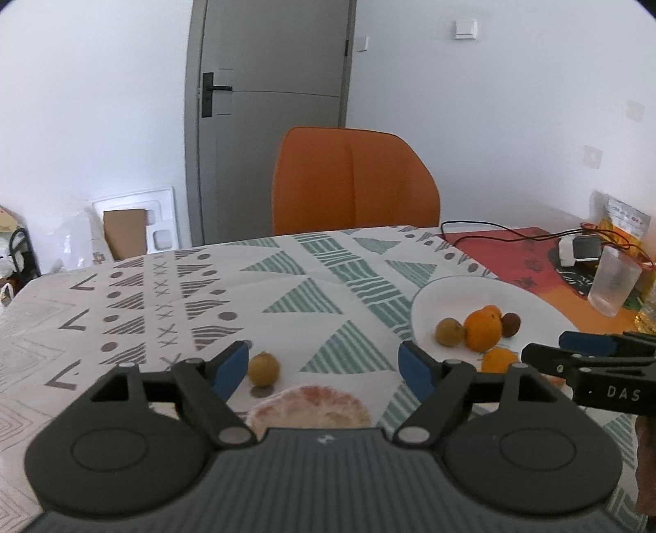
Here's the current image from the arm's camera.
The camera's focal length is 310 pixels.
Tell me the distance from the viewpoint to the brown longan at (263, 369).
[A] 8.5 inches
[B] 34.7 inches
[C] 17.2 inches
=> A
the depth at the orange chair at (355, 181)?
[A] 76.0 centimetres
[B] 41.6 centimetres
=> A
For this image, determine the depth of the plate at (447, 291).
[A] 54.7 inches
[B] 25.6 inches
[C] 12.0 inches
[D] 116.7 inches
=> C
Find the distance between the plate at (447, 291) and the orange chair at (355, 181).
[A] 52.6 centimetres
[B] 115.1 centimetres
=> A
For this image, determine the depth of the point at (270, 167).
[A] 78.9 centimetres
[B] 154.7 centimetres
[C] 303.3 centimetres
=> B
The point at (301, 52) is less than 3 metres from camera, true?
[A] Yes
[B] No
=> A
